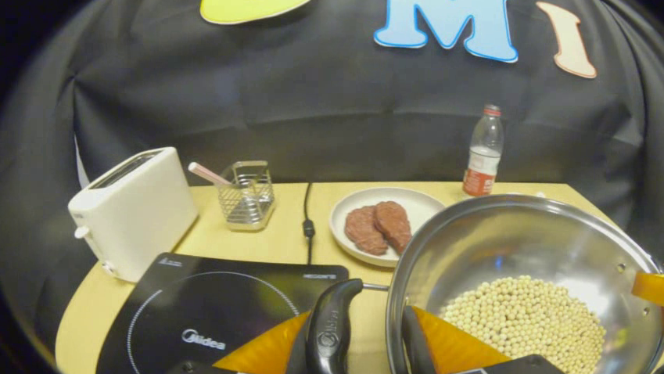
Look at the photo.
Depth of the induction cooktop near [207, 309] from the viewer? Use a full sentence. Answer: Relative to the camera, the induction cooktop near [207, 309] sits at a depth of 8.5 inches.
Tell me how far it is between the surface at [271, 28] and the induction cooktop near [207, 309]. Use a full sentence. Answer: The Euclidean distance from the surface at [271, 28] to the induction cooktop near [207, 309] measures 23.0 inches.
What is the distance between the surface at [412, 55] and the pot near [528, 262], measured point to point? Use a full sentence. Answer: A string stretched from the surface at [412, 55] to the pot near [528, 262] would measure 19.9 inches.
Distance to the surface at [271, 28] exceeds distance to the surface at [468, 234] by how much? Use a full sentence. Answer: The distance from the camera to the surface at [271, 28] exceeds that to the surface at [468, 234] by 9.1 inches.
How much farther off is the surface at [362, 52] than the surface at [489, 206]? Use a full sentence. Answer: From the camera, the surface at [362, 52] is more distant than the surface at [489, 206] by 10.3 inches.
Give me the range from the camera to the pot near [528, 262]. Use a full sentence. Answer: The distance between the lens and the pot near [528, 262] is 7.9 inches.
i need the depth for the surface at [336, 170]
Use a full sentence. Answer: The distance between the lens and the surface at [336, 170] is 23.6 inches.
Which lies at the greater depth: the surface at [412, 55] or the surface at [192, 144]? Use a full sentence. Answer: Of the surface at [412, 55] and the surface at [192, 144], the one sitting further away is the surface at [192, 144].
